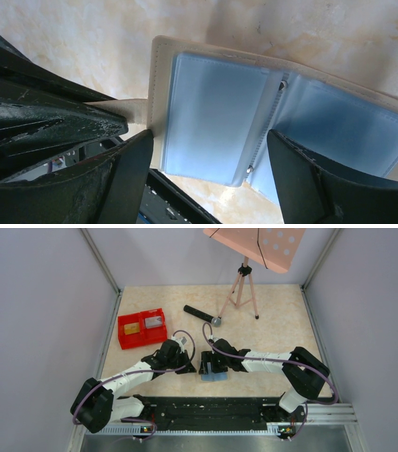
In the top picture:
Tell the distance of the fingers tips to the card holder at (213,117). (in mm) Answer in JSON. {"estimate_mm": 19}
